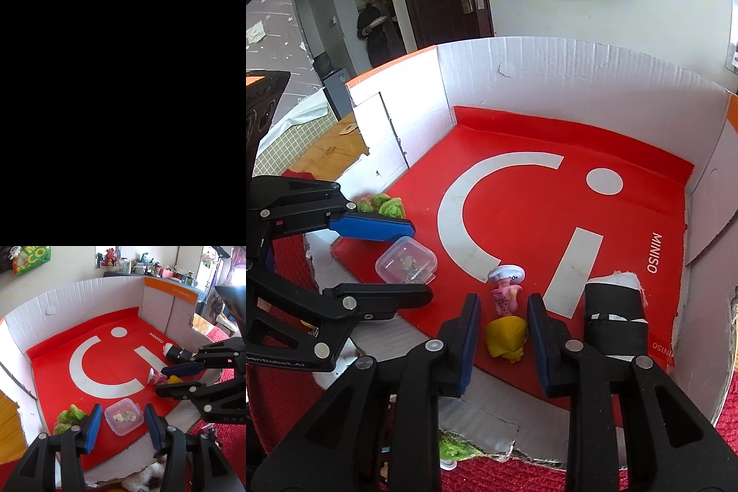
Of the doll at column 507, row 318 and the surface at column 370, row 256, the more remote from the camera is the surface at column 370, row 256.
From the camera's viewpoint, the closer of the surface at column 366, row 305 and the surface at column 647, row 101 is the surface at column 366, row 305.
Of the surface at column 528, row 367 and the surface at column 544, row 61, the one in front from the camera's view is the surface at column 528, row 367.
Measured point to point, the doll at column 507, row 318 and the surface at column 528, row 367 are 3 centimetres apart.
From the lens, the surface at column 384, row 308 is about 11 centimetres away.
The camera sees the surface at column 446, row 109 at a depth of 23 centimetres.
